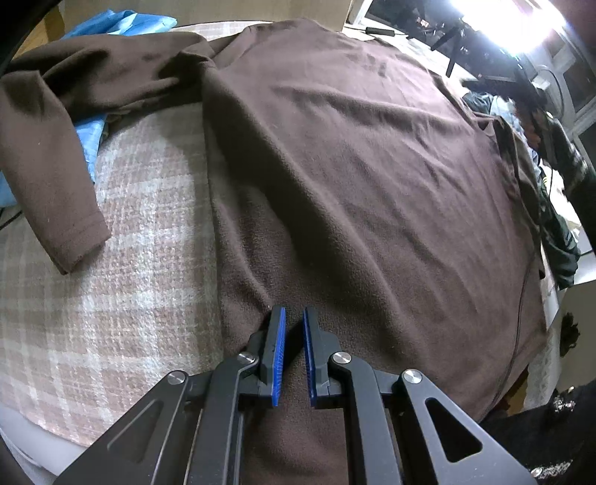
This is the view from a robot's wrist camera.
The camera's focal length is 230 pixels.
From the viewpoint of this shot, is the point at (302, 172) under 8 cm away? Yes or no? No.
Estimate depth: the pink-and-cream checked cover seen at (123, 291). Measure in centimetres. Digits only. 10.4
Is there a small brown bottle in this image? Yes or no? No.
